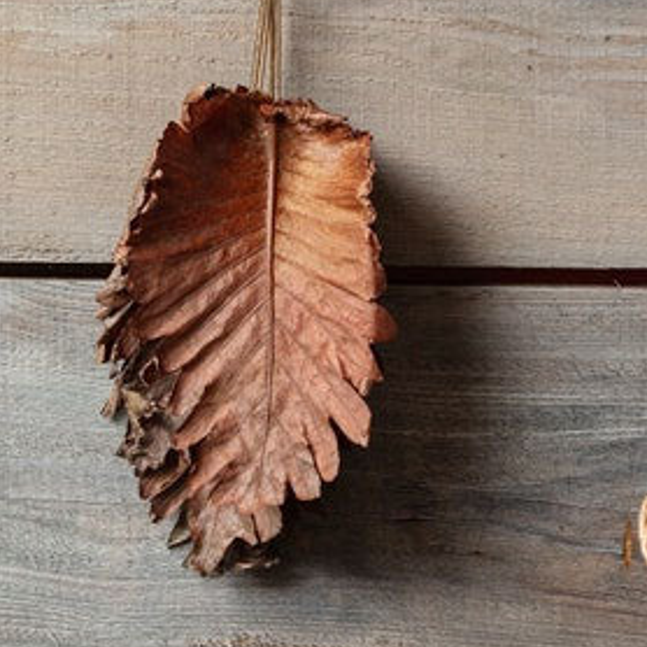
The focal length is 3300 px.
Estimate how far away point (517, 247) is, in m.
1.829
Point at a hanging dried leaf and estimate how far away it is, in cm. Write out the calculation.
Pixel: (245, 315)
Endpoints: (217, 571), (268, 101)
Size in the image = √((268 - 217)² + (571 - 101)²) = 473 px
True size ≈ 25.5 cm
Distance from the camera = focal length × true size / size in the image = 3300 × 25.5 / 473 = 177.9 cm
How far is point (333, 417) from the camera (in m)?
1.761
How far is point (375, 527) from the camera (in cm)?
181.7
